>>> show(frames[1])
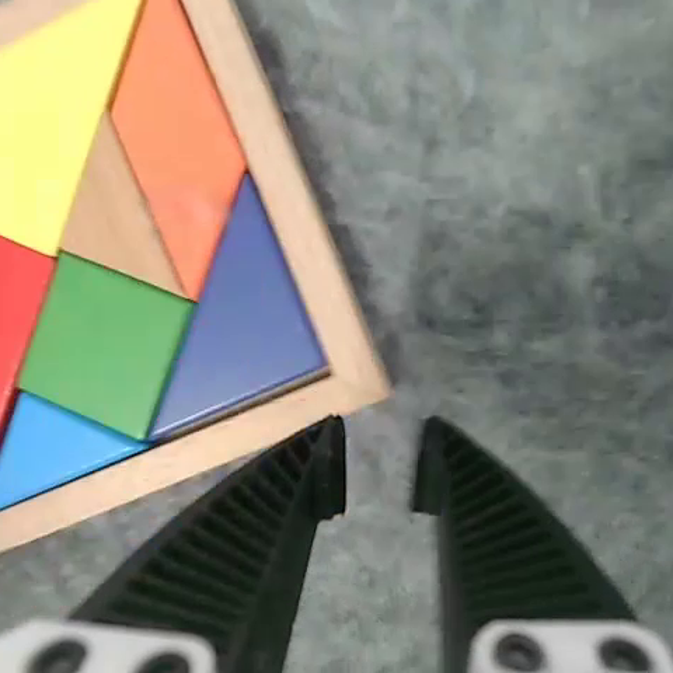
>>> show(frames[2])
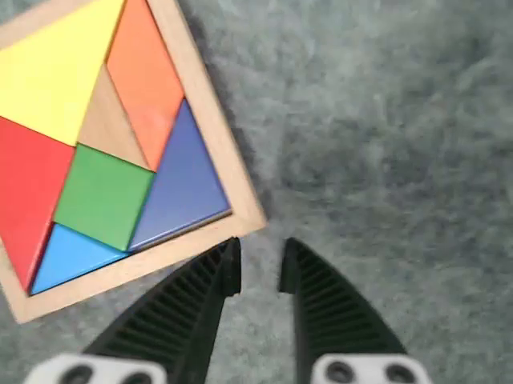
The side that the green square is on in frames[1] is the left.
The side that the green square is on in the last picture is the left.
